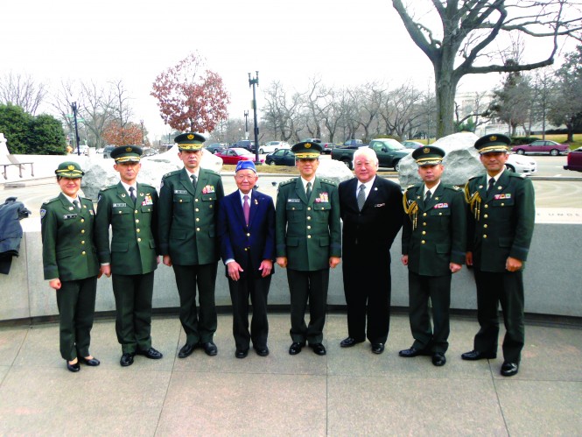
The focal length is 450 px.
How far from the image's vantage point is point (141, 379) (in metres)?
3.55

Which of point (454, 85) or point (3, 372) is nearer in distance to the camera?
point (3, 372)

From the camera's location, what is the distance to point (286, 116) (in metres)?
63.1

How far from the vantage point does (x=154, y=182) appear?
11.2 metres

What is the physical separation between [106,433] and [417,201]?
112 inches

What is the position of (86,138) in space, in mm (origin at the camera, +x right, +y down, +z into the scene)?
(-28240, -10982, 61625)

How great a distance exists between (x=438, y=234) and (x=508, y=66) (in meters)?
17.2

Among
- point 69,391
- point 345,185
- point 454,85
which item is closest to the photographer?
point 69,391

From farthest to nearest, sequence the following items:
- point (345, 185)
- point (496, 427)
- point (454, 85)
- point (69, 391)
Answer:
point (454, 85) → point (345, 185) → point (69, 391) → point (496, 427)

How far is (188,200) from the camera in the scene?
383 cm

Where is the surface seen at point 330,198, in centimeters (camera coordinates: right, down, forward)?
(34, -17, 388)

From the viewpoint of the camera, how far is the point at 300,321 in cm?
394

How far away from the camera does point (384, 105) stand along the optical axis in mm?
60125

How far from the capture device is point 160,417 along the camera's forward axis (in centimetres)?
306

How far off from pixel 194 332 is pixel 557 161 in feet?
109

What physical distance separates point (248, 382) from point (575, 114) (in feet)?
173

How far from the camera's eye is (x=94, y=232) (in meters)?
3.77

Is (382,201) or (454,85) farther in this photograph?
(454,85)

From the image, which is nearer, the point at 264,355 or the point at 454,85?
the point at 264,355

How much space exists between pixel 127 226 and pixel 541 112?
182ft

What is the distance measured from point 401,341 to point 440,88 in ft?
53.5

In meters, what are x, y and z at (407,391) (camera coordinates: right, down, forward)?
(0.86, 1.28, 3.32)

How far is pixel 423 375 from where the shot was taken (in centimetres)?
354
